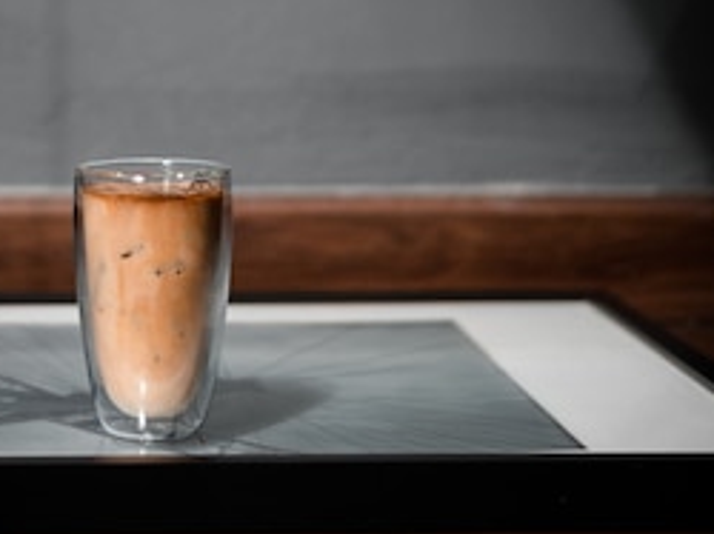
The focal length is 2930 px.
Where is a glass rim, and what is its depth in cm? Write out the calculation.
Position in the image: (152, 164)
Endpoints: (78, 164), (229, 164)
Size in pixels = 229 - 78 = 151 px
True size ~ 7.8 cm
Distance = focal length * true size / size in pixels = 2930 * 7.8 / 151 = 151.4 cm
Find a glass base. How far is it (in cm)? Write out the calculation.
Position in the image: (149, 426)
Endpoints: (98, 421), (198, 429)
Size in pixels = sqrt((198 - 98)**2 + (429 - 421)**2) = 100 px
True size ~ 5.0 cm
Distance = focal length * true size / size in pixels = 2930 * 5.0 / 100 = 146.5 cm
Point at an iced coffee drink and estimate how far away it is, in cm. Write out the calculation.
Position in the image: (152, 289)
Endpoints: (152, 161), (152, 438)
Size in pixels = 438 - 161 = 277 px
True size ~ 13.8 cm
Distance = focal length * true size / size in pixels = 2930 * 13.8 / 277 = 146.0 cm
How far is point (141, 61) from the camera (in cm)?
196.3
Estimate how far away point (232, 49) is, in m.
1.97
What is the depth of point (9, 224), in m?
1.93
